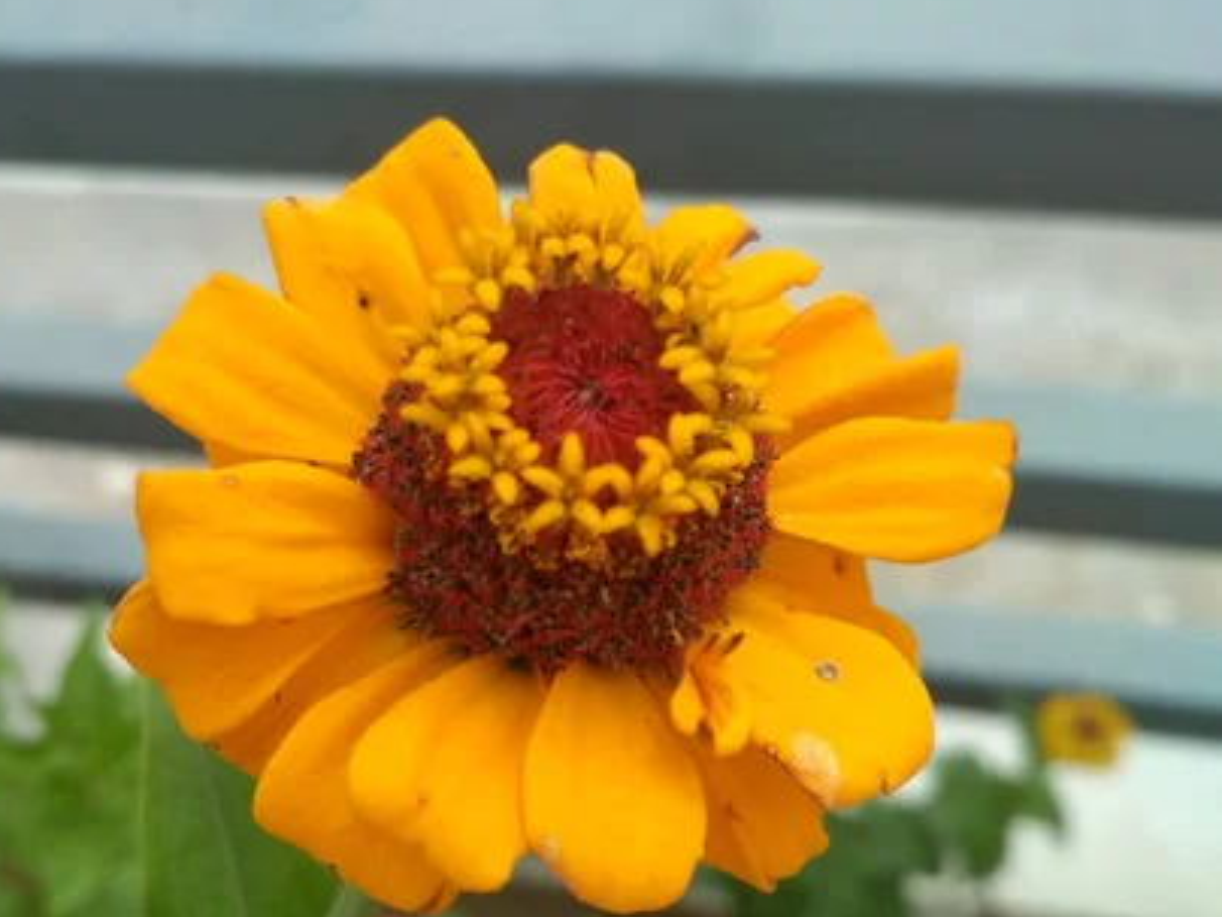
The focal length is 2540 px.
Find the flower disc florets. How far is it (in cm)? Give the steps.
Pixel: (573, 452)
Edges: (555, 670), (591, 222)
Apparent span = sqrt((591 - 555)**2 + (670 - 222)**2) = 449 px
Actual span ~ 3.2 cm
Distance = focal length * actual span / apparent span = 2540 * 3.2 / 449 = 18.1 cm
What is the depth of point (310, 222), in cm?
19.0
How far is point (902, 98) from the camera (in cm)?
27.9
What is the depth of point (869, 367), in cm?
19.5
